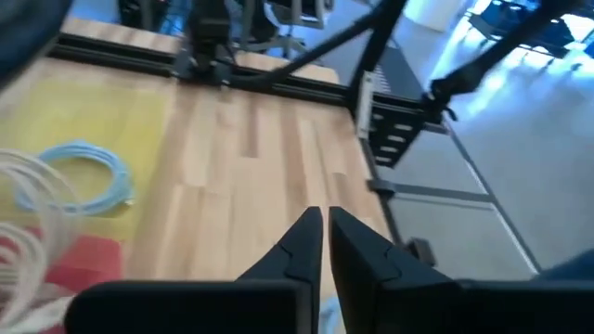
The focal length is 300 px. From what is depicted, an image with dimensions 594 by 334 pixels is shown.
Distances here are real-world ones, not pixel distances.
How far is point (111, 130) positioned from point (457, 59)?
164.48 inches

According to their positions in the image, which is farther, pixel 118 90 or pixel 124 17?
pixel 124 17

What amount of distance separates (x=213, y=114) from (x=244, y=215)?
0.252 metres

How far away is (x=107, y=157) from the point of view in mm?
455

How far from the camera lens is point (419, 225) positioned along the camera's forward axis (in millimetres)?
1774

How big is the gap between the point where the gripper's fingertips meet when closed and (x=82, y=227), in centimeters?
34.3

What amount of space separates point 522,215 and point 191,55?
2330mm

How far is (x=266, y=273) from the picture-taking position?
61mm

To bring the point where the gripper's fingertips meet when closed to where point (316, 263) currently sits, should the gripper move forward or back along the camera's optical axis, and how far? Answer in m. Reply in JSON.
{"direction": "back", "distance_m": 0.043}

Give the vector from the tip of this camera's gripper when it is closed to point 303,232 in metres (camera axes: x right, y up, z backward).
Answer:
(-0.009, 0.002, 0.027)

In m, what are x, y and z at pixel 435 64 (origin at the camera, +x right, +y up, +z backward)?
(1.578, 1.218, -3.444)

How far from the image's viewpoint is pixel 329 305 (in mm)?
403

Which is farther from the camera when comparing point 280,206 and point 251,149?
point 251,149

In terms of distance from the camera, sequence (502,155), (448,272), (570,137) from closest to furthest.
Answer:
(448,272), (502,155), (570,137)

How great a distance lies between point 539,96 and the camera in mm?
3672

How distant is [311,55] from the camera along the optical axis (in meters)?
0.659

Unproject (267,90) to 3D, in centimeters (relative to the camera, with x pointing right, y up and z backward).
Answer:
(-7.4, 19.0, -71.8)

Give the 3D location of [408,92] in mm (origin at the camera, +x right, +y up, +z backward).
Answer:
(1023, 724, -2790)

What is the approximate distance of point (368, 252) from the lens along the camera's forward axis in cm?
7.0

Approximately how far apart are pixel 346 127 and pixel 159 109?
1.341ft

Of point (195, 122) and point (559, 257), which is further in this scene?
point (559, 257)

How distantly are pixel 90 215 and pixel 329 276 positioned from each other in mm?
337

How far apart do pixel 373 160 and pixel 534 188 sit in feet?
7.715

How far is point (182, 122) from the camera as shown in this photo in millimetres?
581

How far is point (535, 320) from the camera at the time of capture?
3.6 cm

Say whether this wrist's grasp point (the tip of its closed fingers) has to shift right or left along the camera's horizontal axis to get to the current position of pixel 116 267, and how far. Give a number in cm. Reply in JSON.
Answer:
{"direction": "left", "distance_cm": 21.9}

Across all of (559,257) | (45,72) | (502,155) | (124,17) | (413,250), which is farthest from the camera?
(502,155)
